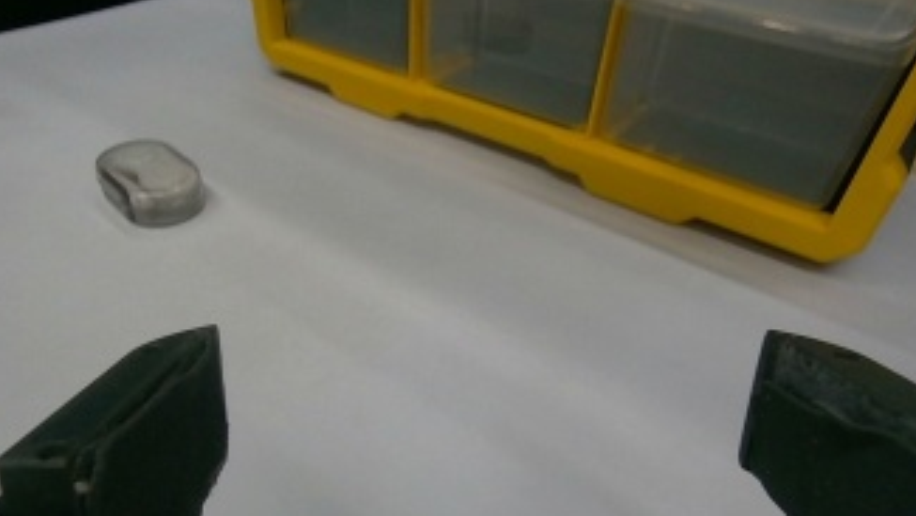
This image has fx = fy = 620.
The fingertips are 91 millimeters off the table.
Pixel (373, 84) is 19 millimeters above the table.
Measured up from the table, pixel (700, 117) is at 51 millimeters.
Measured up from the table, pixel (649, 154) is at 26 millimeters.
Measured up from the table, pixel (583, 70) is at 56 millimeters.
